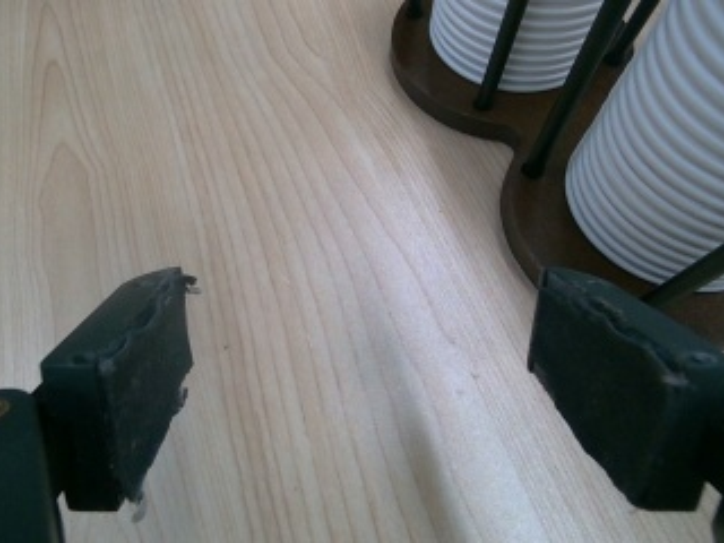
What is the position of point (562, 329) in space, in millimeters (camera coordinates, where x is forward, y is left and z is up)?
(90, -35, -10)

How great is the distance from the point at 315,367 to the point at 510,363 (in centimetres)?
6.7

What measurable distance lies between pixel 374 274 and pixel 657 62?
0.107 m

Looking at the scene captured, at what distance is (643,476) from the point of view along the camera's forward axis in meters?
0.072

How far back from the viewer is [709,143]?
130 millimetres

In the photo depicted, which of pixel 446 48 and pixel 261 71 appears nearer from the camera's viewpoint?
pixel 446 48

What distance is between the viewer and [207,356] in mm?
173

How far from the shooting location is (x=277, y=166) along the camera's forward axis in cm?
21.1

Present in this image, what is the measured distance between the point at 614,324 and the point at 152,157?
0.198m

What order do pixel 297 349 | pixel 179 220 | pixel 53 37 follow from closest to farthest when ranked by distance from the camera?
pixel 297 349
pixel 179 220
pixel 53 37

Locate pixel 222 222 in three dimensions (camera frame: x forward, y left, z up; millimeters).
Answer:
(198, 57, 20)

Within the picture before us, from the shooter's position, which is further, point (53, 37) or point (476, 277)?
point (53, 37)

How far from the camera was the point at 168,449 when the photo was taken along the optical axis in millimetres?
159

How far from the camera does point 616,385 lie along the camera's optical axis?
0.077 m

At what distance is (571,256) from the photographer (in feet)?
0.596

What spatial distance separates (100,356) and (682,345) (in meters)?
0.079

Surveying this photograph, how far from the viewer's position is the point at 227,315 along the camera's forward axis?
180mm

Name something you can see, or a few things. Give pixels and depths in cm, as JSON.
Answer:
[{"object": "stacks", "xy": [702, 148], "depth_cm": 13.2}]
